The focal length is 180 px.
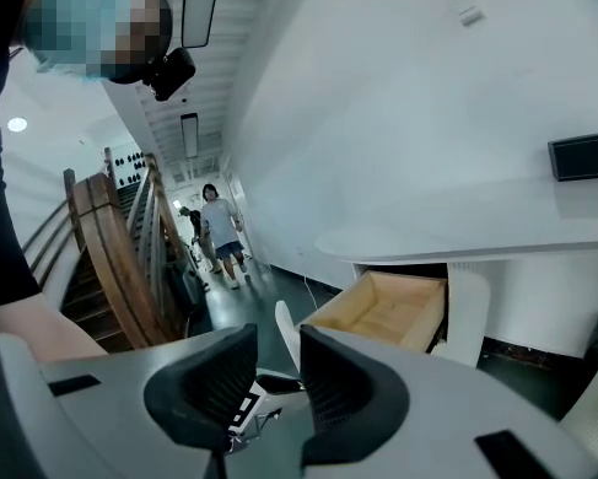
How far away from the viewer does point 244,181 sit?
8.819ft

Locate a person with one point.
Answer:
(217, 226)

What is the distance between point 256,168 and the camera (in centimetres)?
217.8

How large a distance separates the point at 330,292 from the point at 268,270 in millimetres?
1497

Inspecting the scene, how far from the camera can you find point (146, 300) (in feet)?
2.062

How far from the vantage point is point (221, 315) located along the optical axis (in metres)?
1.922

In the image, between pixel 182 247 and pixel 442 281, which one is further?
pixel 182 247

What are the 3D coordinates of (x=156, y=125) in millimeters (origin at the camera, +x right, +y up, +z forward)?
(-1941, 1596, 1878)

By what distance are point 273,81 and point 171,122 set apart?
1.785 metres

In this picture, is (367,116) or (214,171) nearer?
(367,116)

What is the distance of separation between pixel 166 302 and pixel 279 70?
208.4 cm

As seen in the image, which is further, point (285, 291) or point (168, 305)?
point (285, 291)

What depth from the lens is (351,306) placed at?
1.459ft

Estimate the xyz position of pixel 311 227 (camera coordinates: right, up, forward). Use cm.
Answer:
(11.0, 10.3, 165.1)

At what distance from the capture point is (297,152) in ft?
4.556

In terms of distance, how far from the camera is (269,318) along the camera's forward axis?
5.470 ft

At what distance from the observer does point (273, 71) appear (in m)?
1.175

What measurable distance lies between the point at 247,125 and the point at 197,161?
203.9cm

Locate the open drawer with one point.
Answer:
(389,307)
